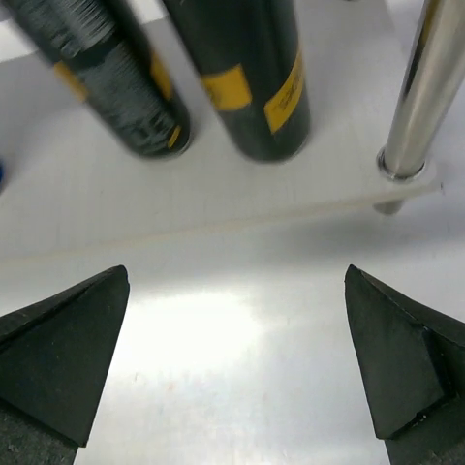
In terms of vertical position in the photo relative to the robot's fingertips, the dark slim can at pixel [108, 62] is further up.
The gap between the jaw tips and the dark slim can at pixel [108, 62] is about 132 mm.
